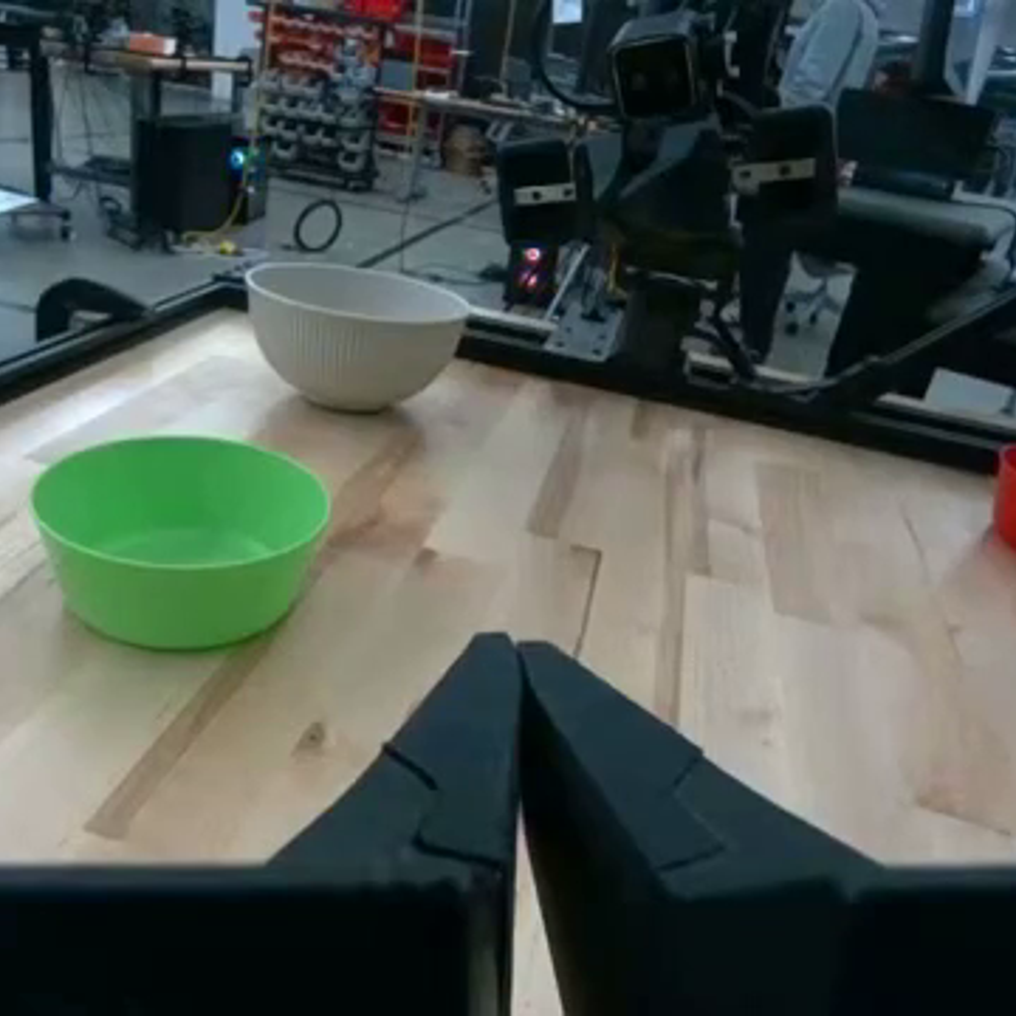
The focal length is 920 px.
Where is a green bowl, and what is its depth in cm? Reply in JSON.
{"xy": [182, 520], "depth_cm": 42.6}
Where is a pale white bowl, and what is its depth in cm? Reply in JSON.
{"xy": [357, 328], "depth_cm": 56.0}
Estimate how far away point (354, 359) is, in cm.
57.7
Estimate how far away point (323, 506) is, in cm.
37.4
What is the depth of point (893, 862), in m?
0.323
